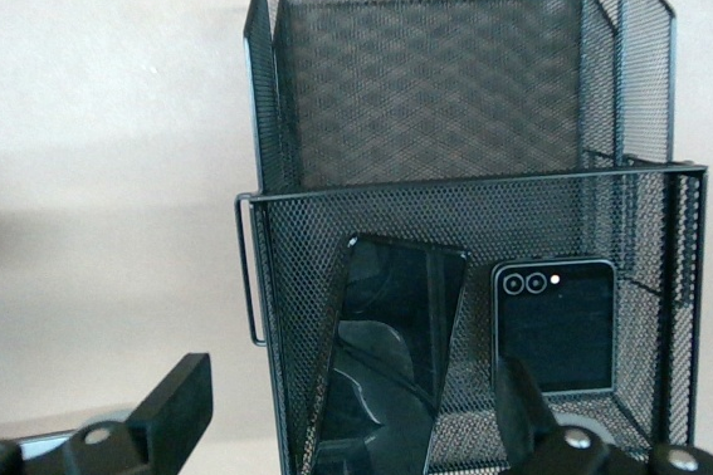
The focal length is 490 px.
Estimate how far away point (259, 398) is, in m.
0.43
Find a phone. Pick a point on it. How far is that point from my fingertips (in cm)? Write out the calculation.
Where the fingertips would meet: at (358, 368), depth ≈ 16.4 cm
Phone: at (403, 290), depth ≈ 28.0 cm
Ahead = object depth - fingertip depth = 28.0 - 16.4 = 11.6 cm
Right of the fingertips ≈ 1.8 cm
Down from the fingertips ≈ -0.3 cm
Straight-line distance = √(ahead² + right² + down²) = √(11.6² + 1.8² + (-0.3)²) = 11.7 cm
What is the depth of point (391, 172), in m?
0.40
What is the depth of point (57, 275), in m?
0.40
